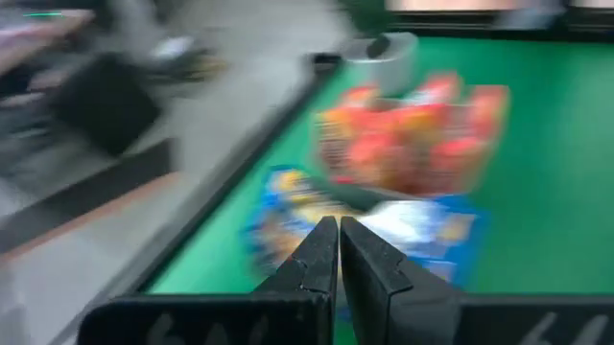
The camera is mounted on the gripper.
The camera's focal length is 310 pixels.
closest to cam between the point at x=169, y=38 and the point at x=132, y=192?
the point at x=132, y=192

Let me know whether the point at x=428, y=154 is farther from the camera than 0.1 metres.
yes

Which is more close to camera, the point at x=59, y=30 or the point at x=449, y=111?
the point at x=449, y=111

